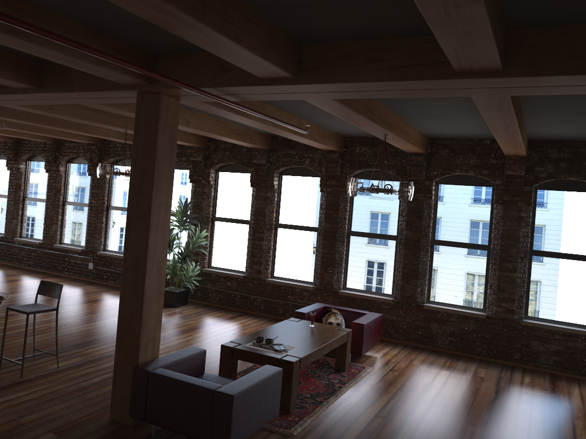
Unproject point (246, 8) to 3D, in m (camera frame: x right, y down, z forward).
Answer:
(-0.29, -1.18, 3.20)

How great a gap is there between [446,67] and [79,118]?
5775 millimetres

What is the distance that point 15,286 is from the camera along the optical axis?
10.4 metres

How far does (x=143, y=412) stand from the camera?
4431 millimetres

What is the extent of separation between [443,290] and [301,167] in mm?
3331

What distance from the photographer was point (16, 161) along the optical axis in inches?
506

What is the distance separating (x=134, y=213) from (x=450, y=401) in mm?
4173

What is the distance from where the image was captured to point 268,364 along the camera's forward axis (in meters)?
4.87

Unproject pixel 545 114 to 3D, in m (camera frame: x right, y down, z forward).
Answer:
(2.83, -0.92, 5.68)

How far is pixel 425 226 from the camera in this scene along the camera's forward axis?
27.2 ft

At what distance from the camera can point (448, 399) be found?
5.97 metres

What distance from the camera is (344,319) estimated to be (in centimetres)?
773

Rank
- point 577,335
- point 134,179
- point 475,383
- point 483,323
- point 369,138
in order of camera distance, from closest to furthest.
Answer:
point 134,179, point 475,383, point 577,335, point 483,323, point 369,138

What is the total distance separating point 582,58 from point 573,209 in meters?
5.17

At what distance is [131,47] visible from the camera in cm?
431

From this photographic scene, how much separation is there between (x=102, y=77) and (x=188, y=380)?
2.71m

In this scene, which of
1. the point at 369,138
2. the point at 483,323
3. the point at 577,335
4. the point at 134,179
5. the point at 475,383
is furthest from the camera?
the point at 369,138

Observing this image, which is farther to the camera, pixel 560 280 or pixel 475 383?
pixel 560 280

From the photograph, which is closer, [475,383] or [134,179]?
[134,179]

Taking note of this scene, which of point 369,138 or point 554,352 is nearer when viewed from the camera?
point 554,352

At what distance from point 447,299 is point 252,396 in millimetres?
4837

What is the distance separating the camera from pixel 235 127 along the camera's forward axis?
8.45 metres

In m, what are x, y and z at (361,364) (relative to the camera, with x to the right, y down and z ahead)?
(0.94, 2.32, 6.96)
